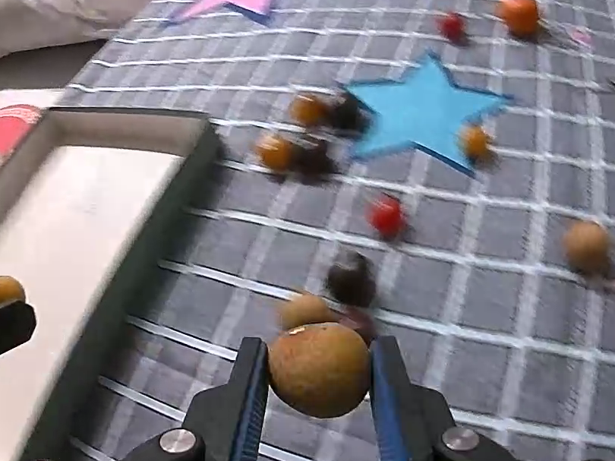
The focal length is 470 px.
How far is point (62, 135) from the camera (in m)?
0.40
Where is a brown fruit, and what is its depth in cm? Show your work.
Position in the image: (320, 362)
Edges: (316, 324), (322, 417)
Span in the image = √((322 − 316)² + (417 − 324)²) = 93 px
True span ≈ 2.4 cm
Distance = focal length × true span ÷ span in the image = 470 × 2.4 ÷ 93 = 12.1 cm
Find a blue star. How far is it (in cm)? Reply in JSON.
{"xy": [422, 112], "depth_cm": 32.1}
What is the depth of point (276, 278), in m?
0.27
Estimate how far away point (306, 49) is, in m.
0.40
